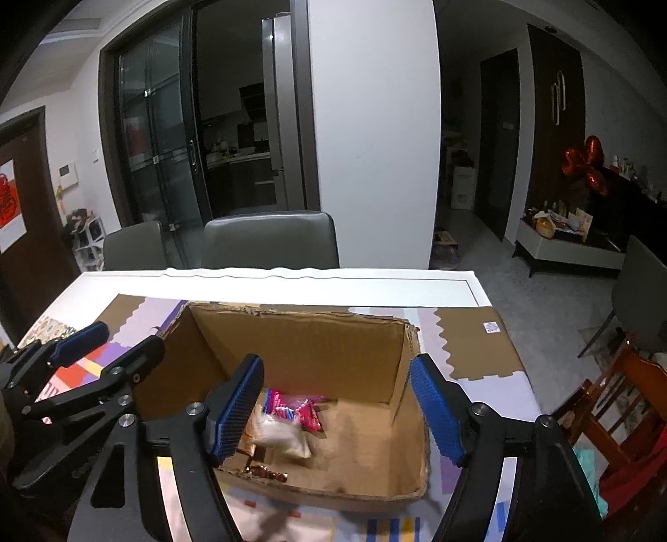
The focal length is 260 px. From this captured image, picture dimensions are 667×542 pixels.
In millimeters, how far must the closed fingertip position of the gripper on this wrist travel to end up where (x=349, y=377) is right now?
151

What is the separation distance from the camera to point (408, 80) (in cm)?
84.6

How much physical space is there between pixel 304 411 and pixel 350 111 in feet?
3.86

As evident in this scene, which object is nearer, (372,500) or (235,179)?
(372,500)

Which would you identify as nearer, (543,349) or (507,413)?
(507,413)

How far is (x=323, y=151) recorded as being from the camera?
1098 millimetres

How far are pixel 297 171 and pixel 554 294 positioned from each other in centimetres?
210.2

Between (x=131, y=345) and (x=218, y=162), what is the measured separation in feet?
10.78

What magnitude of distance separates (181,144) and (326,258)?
53.55 inches

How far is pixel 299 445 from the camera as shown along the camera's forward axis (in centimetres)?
23.1

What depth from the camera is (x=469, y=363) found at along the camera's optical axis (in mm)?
339

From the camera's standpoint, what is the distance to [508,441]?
0.200ft

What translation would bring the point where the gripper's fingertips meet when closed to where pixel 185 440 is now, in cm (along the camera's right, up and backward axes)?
(-4.8, -1.0, 7.1)

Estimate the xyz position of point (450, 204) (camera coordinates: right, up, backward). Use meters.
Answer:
(1.508, 1.109, -3.082)

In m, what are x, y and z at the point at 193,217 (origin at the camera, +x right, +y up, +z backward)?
(-0.968, 0.465, -1.489)

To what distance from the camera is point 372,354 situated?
0.24m

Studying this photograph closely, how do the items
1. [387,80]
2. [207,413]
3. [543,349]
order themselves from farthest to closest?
[543,349] > [387,80] > [207,413]

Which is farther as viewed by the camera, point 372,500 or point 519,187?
point 519,187

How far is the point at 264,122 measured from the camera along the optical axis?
2.92m

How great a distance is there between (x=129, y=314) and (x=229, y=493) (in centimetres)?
49.3

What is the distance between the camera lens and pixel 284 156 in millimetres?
1313

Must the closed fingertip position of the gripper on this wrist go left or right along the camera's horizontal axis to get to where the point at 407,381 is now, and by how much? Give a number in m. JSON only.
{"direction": "right", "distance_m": 0.059}

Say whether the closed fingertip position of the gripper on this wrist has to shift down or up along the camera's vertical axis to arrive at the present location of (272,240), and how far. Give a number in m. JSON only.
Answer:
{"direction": "up", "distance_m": 0.151}

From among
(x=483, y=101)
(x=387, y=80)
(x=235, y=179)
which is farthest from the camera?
(x=235, y=179)

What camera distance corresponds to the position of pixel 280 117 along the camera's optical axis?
1.17m

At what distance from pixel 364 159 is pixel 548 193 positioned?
6.040 ft

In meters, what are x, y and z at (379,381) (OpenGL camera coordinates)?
(0.045, -0.102, -0.264)
